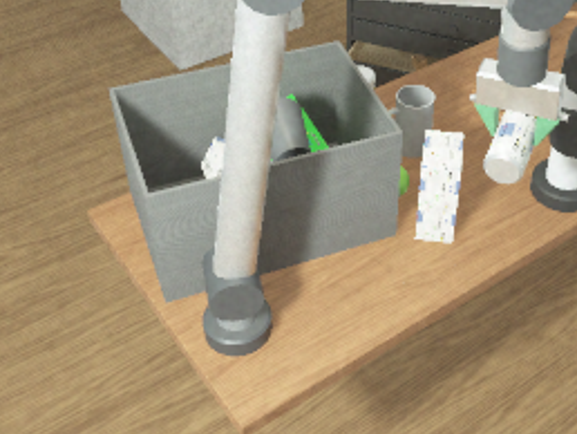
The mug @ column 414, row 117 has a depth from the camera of 1.50 m.
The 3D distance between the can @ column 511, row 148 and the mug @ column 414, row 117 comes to 0.42 m.
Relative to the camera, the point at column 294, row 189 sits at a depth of 1.28 m.
